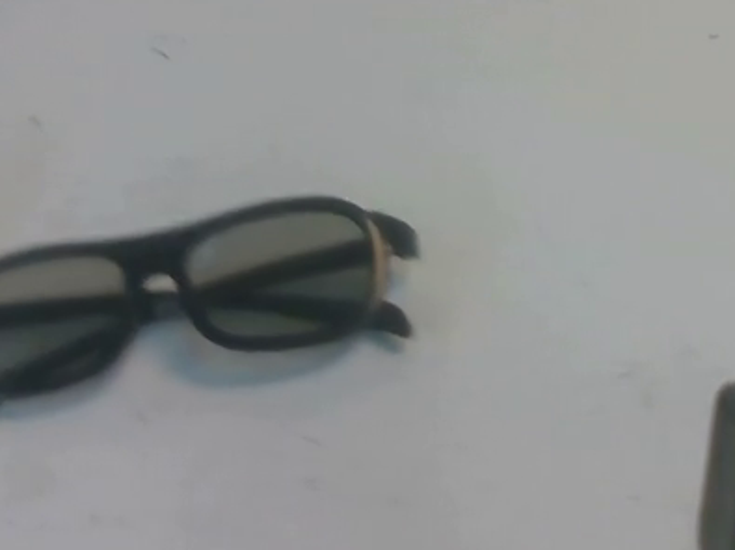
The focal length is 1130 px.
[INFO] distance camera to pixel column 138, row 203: 40.1 cm
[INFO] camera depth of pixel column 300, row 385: 33.4 cm
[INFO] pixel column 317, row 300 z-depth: 34.3 cm
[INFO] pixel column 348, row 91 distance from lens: 43.1 cm
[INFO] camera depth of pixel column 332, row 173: 39.6 cm
